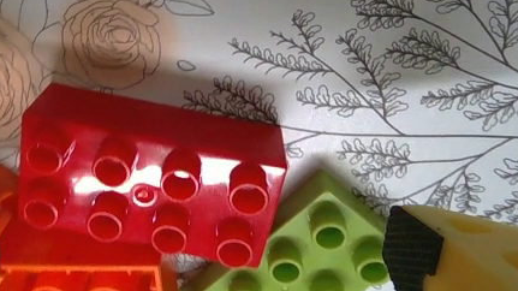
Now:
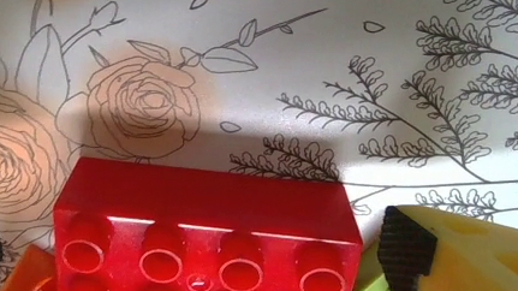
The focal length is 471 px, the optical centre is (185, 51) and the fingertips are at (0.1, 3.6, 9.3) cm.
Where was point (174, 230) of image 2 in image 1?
[126, 144]
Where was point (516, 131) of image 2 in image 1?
[430, 90]
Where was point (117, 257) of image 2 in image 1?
[73, 165]
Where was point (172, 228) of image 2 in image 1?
[124, 142]
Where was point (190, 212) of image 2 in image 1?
[142, 131]
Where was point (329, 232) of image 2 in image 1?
[260, 157]
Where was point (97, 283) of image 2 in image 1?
[55, 187]
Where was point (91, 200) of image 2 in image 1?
[57, 112]
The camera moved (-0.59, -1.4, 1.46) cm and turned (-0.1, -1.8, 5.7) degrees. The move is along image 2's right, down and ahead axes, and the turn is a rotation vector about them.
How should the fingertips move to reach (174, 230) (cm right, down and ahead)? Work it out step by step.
Same point in image 1: (126, 144)
Lens distortion: small
Corrected for the turn = (126, 144) rotated by (0.1, 1.8, -5.7) degrees = (150, 148)
Disparity in y = 148 − 230 = -82 px
Pixels from centre = 148 − 51 = 97 px
Depth = (focal length × move down − pixels from centre × move ahead) ÷ disparity = (471 × (-1.4) − 97 × 1.46) ÷ (-82) = (-659.4 − 141.62) ÷ (-82) = -801.02 ÷ (-82) = 9.8 cm
Right of the camera = (x − centre x) × depth ÷ focal length = (174 − 185) × 9.8 ÷ 471 = -0.2 cm
Down from the camera = (y − centre y) × depth ÷ focal length = (230 − 51) × 9.8 ÷ 471 = 3.7 cm
Offset = (right, down, depth) − fingertips = (-0.2, 3.7, 9.8) − (0.1, 3.6, 9.3) = (-0.3, 0.1, 0.5) cm
Between the fingers? yes
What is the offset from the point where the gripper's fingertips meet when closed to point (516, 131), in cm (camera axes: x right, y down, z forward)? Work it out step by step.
Same point in image 1: (430, 90)
Lens distortion: small
Corrected for the turn = (430, 90) rotated by (0.1, 1.8, -5.7) degrees = (452, 64)
Disparity in y = 64 − 131 = -67 px
Pixels from centre = 64 − 51 = 13 px
Depth = (focal length × move down − pixels from centre × move ahead) ÷ disparity = (471 × (-1.4) − 13 × 1.46) ÷ (-67) = (-659.4 − 18.98) ÷ (-67) = -678.38 ÷ (-67) = 10.1 cm
Right of the camera = (x − centre x) × depth ÷ focal length = (516 − 185) × 10.1 ÷ 471 = 7.1 cm
Down from the camera = (y − centre y) × depth ÷ focal length = (131 − 51) × 10.1 ÷ 471 = 1.7 cm
Offset = (right, down, depth) − fingertips = (7.1, 1.7, 10.1) − (0.1, 3.6, 9.3) = (7.0, -1.9, 0.8) cm
Between the fingers? no
